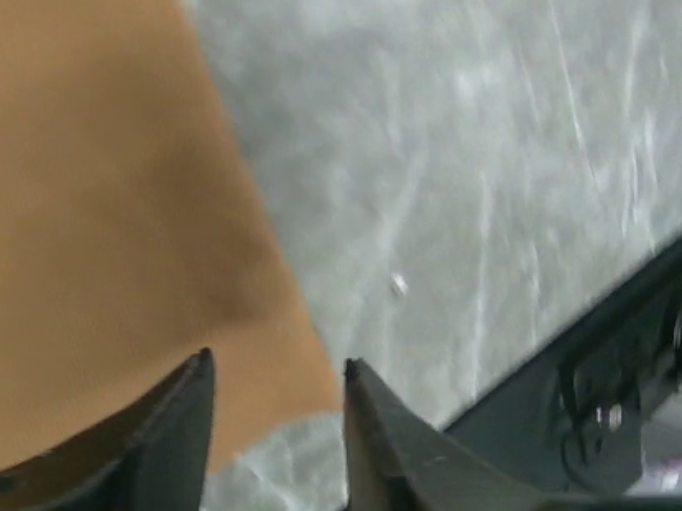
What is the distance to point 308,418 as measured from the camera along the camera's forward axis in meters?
0.24

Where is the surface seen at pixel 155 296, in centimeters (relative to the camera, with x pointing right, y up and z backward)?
(-5.7, -1.3, -19.4)

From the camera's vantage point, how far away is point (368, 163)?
9.13 inches

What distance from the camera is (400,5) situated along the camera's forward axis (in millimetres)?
228

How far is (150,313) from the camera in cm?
19.3

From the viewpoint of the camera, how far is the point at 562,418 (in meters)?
0.33

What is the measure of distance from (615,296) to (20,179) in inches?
11.16

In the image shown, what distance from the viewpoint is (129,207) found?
0.18 metres

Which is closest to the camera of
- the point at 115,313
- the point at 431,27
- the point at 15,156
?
the point at 15,156

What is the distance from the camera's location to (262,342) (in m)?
0.22

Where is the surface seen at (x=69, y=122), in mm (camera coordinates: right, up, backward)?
(-73, 36, -172)

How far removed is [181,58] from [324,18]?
5.1cm

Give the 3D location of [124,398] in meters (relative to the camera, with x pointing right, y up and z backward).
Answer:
(-0.067, -0.044, -0.193)

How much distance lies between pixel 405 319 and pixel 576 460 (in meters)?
0.15

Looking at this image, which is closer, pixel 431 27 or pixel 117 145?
pixel 117 145

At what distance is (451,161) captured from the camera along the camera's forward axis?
25.4 cm

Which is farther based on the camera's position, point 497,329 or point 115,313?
point 497,329

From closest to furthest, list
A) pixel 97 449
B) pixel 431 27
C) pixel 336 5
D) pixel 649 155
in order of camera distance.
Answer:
pixel 97 449 → pixel 336 5 → pixel 431 27 → pixel 649 155

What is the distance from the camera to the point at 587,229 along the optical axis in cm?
31.2

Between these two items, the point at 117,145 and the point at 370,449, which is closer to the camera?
the point at 370,449

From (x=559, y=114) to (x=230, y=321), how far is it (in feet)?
0.56

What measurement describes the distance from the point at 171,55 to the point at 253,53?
0.03 metres

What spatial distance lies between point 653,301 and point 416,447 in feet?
0.95
